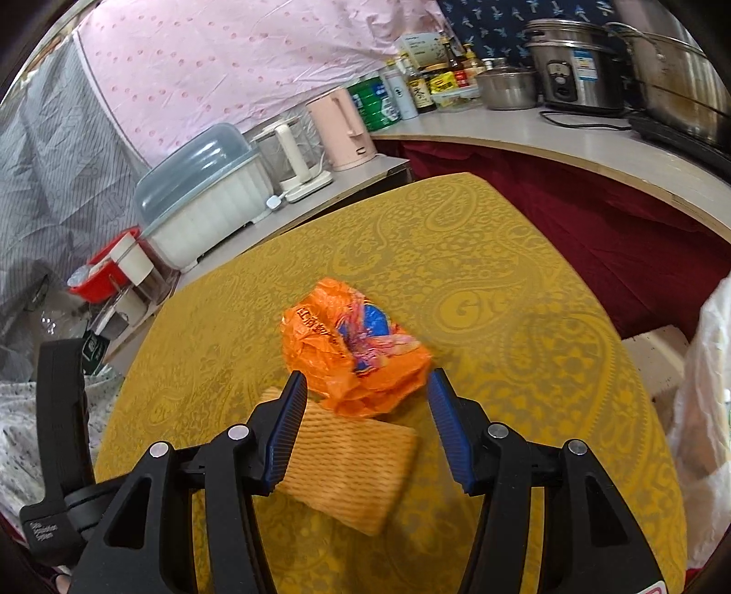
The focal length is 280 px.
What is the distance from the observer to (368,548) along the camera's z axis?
0.381ft

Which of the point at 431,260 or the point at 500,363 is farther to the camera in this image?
the point at 431,260

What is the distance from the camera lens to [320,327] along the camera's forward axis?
0.225m

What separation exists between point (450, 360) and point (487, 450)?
0.386ft

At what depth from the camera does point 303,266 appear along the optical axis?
0.363 m

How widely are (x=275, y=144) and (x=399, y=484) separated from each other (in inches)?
30.72

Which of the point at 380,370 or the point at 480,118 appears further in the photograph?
the point at 480,118

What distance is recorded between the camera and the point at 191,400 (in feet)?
0.864

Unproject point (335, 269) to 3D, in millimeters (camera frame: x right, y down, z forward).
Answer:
(-37, -43, 324)

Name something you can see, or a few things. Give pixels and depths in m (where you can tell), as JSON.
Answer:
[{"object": "clear lid", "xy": [196, 166]}, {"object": "rice cooker", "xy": [576, 64]}, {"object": "white bin liner", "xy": [704, 411]}, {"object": "red tub", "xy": [105, 274]}, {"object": "pink kettle", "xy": [343, 130], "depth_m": 0.680}, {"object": "bag", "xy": [357, 347], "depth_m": 0.206}]

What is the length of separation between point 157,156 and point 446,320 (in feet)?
3.136

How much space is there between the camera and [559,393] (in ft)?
0.447

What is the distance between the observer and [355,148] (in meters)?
0.719

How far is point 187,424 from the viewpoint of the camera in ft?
0.785

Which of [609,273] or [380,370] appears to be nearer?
[380,370]

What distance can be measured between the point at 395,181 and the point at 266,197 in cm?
34.4

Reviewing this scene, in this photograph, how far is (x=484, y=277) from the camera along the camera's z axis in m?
0.229

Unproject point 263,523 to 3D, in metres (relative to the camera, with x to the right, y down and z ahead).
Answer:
(-0.072, 0.149, 0.143)
